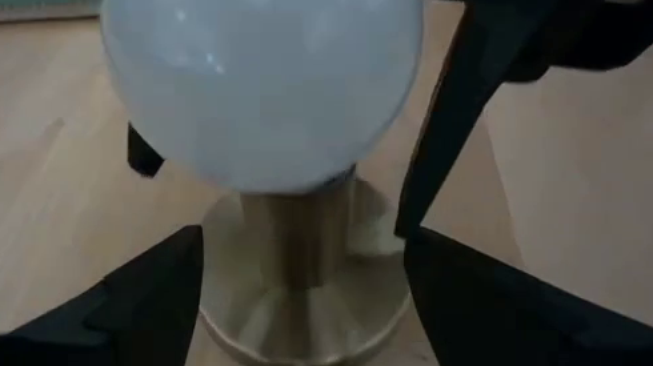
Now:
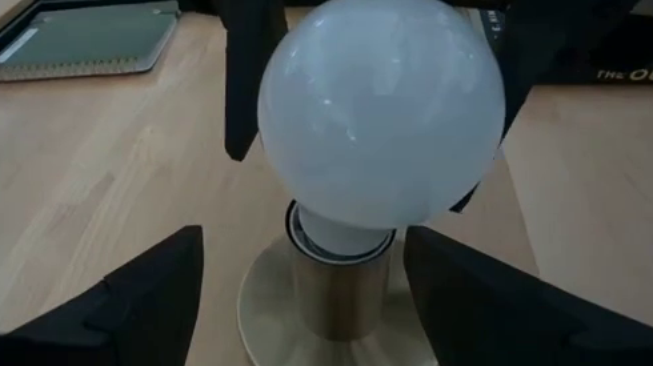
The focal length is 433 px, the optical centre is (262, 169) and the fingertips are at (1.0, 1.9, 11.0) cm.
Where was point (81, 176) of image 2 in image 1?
[27, 123]
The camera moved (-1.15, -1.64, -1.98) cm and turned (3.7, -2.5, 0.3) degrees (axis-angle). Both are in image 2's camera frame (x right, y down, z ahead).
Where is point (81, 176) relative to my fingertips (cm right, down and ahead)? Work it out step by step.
Match in image 1: (27, 123)
Lens distortion: small
Without the rotation = (27, 123) rotated by (-3.7, 2.5, -0.3) degrees = (52, 153)
Parallax in x = 52 - 81 = -29 px
Pixels from centre = 52 - 262 = -210 px
Depth = (focal length * move right - pixels from centre * move ahead) / parallax = (433 * (-1.15) - (-210) * (-1.98)) / (-29) = (-497.95 - 415.8) / (-29) = -913.75 / (-29) = 31.5 cm
Right of the camera = (x - centre x) * depth / focal length = (81 - 262) * 31.5 / 433 = -13.2 cm
Down from the camera = (y - centre y) * depth / focal length = (176 - 169) * 31.5 / 433 = 0.5 cm
From the fingertips = (right, down, depth) - fingertips = (-13.2, 0.5, 31.5) - (1.0, 1.9, 11.0) = (-14.2, -1.4, 20.5) cm
Would the fingertips close on that exact spot? no
